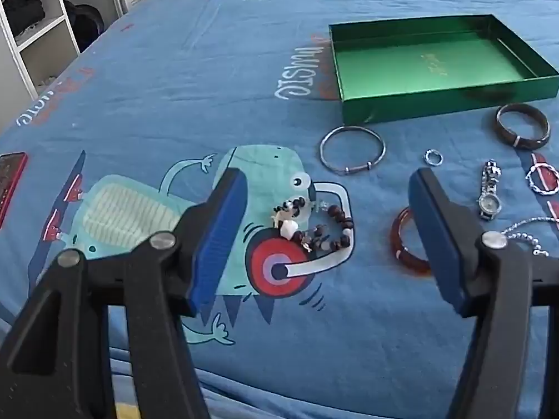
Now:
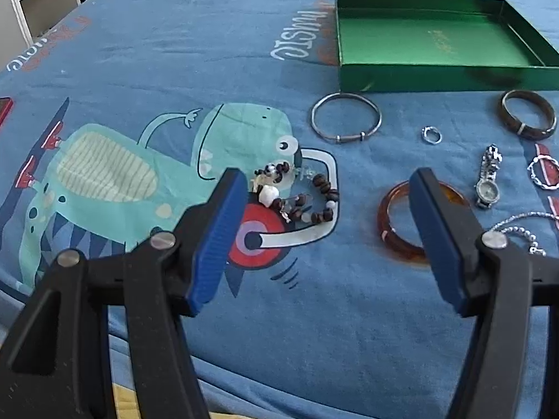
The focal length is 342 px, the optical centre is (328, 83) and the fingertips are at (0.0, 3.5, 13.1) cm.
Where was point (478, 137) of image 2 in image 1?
[476, 154]
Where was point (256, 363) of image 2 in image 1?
[296, 381]
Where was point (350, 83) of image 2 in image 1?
[353, 116]
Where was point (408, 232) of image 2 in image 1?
[418, 248]
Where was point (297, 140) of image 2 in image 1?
[309, 176]
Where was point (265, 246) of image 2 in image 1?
[291, 275]
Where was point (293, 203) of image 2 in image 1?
[312, 234]
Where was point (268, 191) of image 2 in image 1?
[288, 226]
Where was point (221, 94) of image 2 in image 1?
[233, 138]
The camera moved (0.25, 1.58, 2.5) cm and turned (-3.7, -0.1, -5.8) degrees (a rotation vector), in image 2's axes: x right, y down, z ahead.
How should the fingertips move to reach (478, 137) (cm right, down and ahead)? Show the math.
Match in image 1: (476, 154)
Lens distortion: too large to triangulate
Depth by eye ≈ 31.3 cm
Right of the camera ≈ 14.8 cm
Down from the camera ≈ 5.4 cm
From the fingertips = (right, down, depth) - fingertips = (14.8, 5.4, 31.3) - (0.0, 3.5, 13.1) = (14.8, 1.9, 18.2) cm
If I closed now, would that point be between the fingertips? no
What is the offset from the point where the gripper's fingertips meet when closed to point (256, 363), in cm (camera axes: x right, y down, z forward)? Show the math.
Match in image 1: (296, 381)
Lens distortion: too large to triangulate
Depth by eye ≈ 16.3 cm
Right of the camera ≈ -4.7 cm
Down from the camera ≈ 18.3 cm
From the fingertips = (right, down, depth) - fingertips = (-4.7, 18.3, 16.3) - (0.0, 3.5, 13.1) = (-4.7, 14.8, 3.2) cm
If I closed now, would that point be between the fingertips? no
